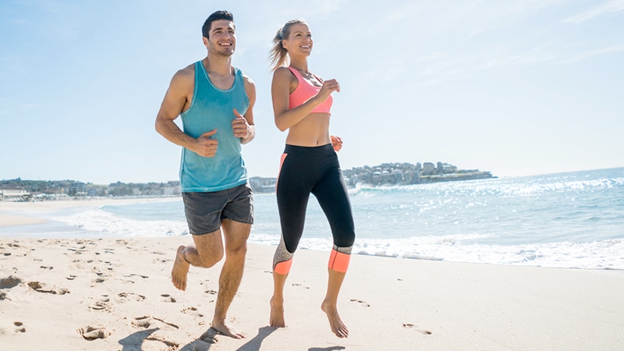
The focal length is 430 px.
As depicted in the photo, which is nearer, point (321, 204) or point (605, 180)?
point (321, 204)

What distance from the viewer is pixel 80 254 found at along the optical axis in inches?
233

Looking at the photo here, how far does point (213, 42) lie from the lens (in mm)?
3137

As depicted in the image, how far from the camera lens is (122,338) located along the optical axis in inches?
106

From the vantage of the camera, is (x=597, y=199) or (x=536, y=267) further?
(x=597, y=199)

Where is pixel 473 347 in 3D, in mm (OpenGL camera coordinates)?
(1063, -1130, -2816)

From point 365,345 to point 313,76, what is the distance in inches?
84.2

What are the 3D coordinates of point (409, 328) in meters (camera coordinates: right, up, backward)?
(0.73, -1.14, -3.20)

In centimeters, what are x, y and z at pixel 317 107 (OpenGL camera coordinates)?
(4, 53, -336)

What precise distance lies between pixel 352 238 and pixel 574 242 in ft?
20.9

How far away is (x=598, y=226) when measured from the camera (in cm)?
1055

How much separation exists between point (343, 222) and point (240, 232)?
0.77 metres

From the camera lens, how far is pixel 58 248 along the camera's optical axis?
6.57 m

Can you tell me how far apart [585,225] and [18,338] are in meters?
12.2

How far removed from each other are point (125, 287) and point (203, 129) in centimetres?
194

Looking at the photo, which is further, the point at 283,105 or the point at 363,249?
the point at 363,249

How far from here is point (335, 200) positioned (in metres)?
3.23

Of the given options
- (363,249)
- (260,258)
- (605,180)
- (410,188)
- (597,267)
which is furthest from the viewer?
(410,188)

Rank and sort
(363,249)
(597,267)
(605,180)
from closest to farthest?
(597,267) < (363,249) < (605,180)

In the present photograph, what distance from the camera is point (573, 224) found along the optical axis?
11.3m

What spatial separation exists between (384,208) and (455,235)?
1293 cm

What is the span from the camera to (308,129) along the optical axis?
131 inches

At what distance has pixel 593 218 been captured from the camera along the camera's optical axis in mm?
12125
